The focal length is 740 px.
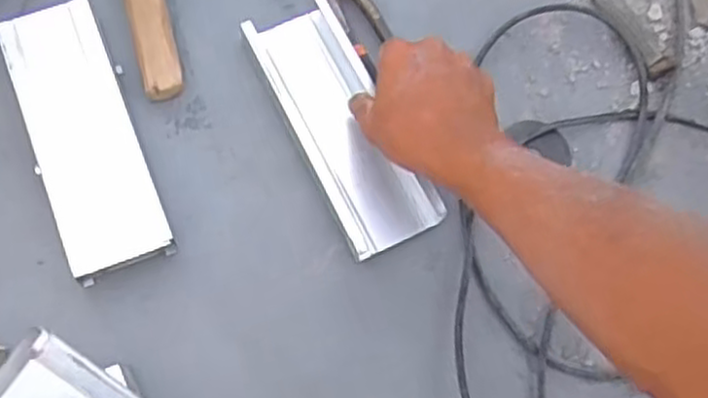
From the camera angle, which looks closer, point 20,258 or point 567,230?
point 567,230

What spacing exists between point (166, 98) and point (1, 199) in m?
0.158

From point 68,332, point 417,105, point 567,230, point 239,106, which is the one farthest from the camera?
point 239,106

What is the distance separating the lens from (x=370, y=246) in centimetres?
58.8

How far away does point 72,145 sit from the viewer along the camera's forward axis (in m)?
0.576

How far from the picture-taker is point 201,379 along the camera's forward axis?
558mm

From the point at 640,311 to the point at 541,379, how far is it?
254mm

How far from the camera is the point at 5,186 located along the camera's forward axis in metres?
0.604

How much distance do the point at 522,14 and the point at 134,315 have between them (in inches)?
16.89

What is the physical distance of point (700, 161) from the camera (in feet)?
2.129

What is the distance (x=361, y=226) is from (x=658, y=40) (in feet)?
1.039

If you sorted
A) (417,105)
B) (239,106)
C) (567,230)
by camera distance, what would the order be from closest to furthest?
(567,230) → (417,105) → (239,106)

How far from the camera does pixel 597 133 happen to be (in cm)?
64.3

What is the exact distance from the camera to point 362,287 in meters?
0.594

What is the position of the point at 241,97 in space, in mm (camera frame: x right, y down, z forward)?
(-97, -87, 634)

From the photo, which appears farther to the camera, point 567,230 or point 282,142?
point 282,142

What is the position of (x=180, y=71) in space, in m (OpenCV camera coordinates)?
(-0.145, -0.106, 0.614)

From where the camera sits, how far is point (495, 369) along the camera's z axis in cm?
57.5

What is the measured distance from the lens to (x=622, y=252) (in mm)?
350

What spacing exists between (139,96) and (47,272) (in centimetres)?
16.3

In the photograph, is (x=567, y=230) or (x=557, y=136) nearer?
(x=567, y=230)

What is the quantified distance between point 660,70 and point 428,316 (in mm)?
294

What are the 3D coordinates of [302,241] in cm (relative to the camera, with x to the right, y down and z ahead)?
(-4.1, 3.5, 59.5)
